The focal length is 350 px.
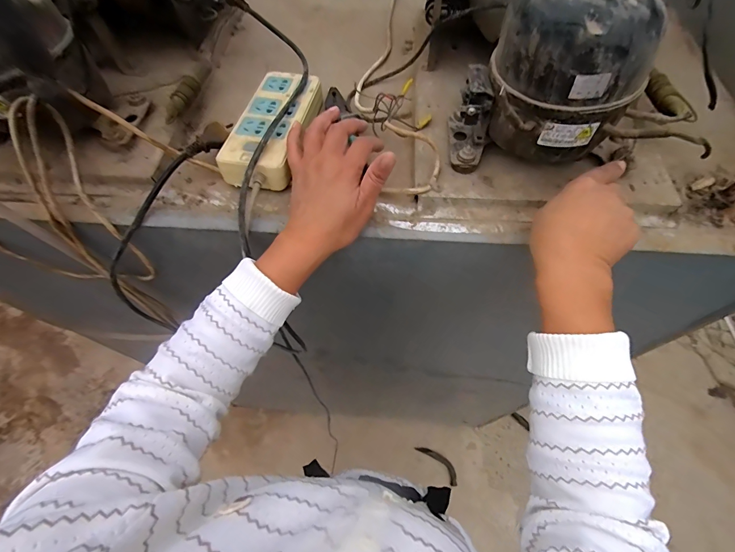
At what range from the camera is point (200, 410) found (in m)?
0.326

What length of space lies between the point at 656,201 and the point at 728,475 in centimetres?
202.5

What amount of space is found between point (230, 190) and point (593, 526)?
0.457 m

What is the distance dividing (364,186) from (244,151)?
14.7cm

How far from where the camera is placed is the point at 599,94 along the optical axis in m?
0.297

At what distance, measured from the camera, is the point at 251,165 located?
1.230ft

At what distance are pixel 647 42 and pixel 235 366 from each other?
44.9 centimetres

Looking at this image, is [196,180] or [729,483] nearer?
[196,180]

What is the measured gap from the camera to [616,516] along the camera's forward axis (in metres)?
0.250

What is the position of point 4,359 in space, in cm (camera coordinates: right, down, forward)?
(-192.8, 44.5, 188.7)

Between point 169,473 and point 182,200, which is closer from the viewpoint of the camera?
point 169,473

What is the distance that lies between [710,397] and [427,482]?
1.482 meters

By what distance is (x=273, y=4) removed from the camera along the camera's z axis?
62.6cm

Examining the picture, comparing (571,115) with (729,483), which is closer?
(571,115)

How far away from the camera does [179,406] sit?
315 mm

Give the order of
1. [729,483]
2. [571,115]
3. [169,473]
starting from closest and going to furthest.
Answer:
[169,473]
[571,115]
[729,483]

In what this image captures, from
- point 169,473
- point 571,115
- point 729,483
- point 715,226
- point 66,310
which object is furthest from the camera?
point 729,483

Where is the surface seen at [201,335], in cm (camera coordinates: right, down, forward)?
(-15.8, 5.7, 33.8)

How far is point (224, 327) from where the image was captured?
340mm

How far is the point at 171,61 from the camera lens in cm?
52.6

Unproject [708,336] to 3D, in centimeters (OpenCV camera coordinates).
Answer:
(176.6, 31.4, 180.7)

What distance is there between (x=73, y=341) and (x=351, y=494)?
92.30 inches

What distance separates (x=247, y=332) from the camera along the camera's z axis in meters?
0.345
